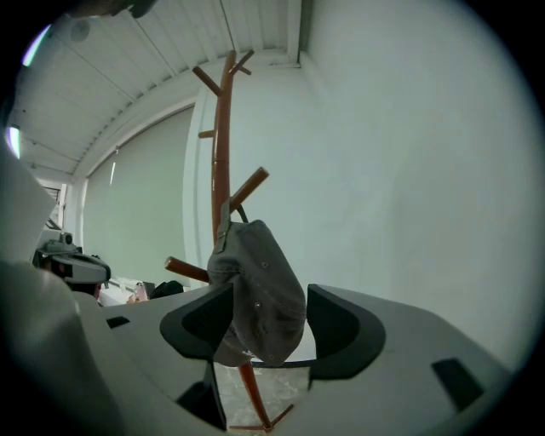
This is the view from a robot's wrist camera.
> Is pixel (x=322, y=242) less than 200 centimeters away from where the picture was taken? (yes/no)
yes
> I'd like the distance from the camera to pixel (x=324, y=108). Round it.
roughly 65 centimeters
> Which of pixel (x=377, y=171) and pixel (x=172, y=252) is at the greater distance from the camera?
pixel (x=172, y=252)
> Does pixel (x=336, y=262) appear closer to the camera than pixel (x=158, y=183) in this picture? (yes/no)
yes
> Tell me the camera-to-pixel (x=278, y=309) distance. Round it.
roughly 10 centimeters
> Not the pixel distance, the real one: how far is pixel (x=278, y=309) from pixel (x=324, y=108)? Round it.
roughly 103 centimeters
